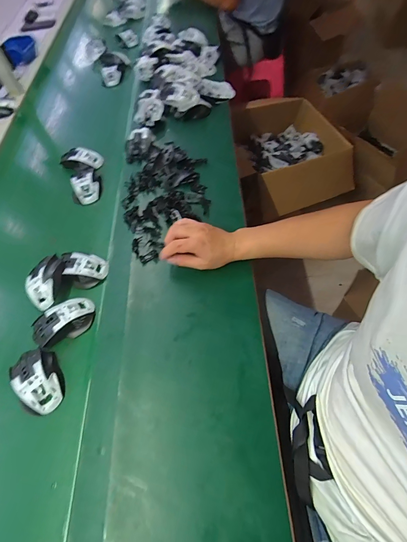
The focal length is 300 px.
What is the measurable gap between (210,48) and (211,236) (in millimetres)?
758

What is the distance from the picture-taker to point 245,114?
1226 mm

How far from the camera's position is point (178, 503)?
0.41m

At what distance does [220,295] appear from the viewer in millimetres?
578

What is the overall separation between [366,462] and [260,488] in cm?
15.2

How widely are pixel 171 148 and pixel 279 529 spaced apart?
0.79m

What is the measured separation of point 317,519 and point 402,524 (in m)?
0.19

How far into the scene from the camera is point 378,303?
313 millimetres

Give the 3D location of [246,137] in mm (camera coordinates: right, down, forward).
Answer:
(186, -581, 1285)

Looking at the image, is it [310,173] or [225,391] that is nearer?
[225,391]

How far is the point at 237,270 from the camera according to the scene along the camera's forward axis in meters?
0.59

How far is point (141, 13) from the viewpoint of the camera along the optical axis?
1.28 m

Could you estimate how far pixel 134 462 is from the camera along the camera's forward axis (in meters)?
0.44

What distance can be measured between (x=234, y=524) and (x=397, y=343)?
323 mm

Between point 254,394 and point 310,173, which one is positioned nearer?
point 254,394

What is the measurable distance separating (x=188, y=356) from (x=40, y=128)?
1066 mm

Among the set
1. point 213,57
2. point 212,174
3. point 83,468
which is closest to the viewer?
point 83,468

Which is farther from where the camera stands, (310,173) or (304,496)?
(310,173)

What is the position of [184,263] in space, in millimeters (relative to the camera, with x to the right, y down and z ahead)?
(-37, -14, 577)

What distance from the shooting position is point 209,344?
0.52 m

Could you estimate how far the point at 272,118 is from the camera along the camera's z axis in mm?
1295

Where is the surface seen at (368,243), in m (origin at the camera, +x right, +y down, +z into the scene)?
(0.213, -0.036, 0.383)

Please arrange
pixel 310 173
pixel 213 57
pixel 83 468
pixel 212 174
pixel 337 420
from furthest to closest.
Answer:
pixel 310 173 → pixel 213 57 → pixel 212 174 → pixel 83 468 → pixel 337 420
